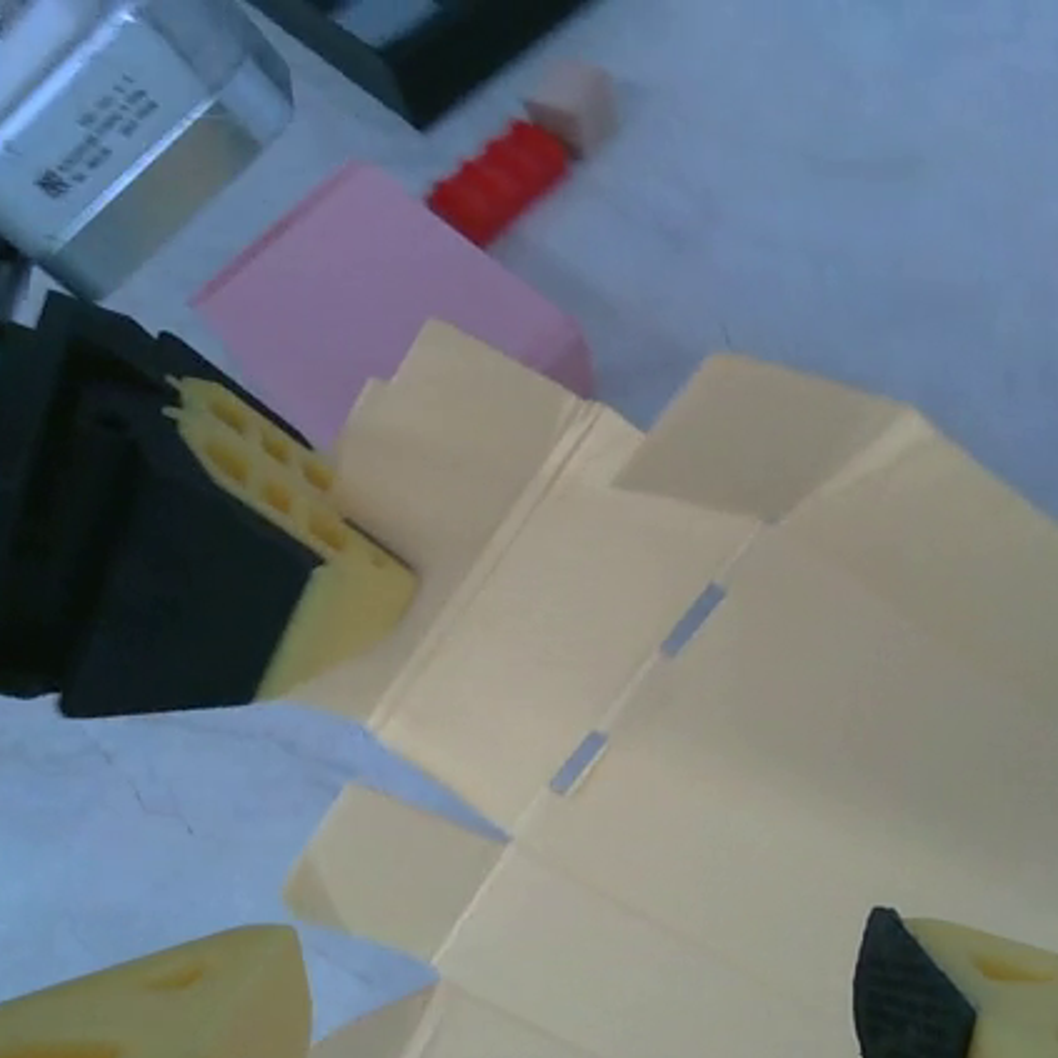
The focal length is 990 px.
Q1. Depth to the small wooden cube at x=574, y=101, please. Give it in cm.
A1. I'd say 45.2cm.

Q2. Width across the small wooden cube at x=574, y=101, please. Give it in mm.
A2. My estimate is 40mm.

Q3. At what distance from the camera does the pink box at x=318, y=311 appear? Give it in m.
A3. Its depth is about 0.410m.

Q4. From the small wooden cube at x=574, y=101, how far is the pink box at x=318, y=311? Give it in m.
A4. Best guess: 0.159m.

